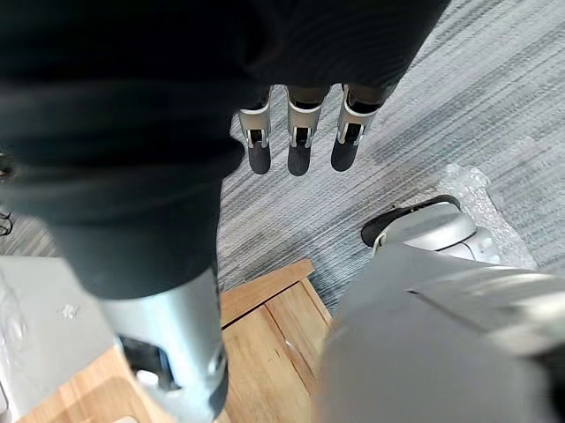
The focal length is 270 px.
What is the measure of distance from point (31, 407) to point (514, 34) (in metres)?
1.147

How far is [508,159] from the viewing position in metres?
0.515

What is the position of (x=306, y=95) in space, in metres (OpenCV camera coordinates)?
(0.014, -0.056, 0.119)

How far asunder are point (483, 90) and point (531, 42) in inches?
4.48

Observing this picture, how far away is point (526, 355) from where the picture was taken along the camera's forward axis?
90mm

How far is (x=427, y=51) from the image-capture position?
555 millimetres

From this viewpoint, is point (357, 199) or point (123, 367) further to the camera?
point (357, 199)

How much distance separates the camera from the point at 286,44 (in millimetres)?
58

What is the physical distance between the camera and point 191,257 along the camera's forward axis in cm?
6.6

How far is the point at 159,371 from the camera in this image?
7.3 centimetres

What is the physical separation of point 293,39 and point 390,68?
0.033 metres

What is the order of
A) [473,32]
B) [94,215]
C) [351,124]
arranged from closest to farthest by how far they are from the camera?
[94,215] → [351,124] → [473,32]

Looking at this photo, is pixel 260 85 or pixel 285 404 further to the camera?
pixel 285 404

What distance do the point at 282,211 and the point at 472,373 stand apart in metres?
0.617

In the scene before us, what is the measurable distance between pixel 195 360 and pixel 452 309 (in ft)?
0.416

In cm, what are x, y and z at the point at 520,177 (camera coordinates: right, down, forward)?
(47.2, -8.6, 50.9)

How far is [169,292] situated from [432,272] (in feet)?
0.650

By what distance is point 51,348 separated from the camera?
0.576m

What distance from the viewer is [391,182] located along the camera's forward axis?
0.595 meters

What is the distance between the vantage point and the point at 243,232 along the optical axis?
0.759 meters

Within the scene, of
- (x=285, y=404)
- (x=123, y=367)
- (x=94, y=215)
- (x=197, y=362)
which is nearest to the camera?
(x=94, y=215)

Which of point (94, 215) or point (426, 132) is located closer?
point (94, 215)

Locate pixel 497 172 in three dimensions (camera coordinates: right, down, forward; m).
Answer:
(0.437, -0.098, 0.523)
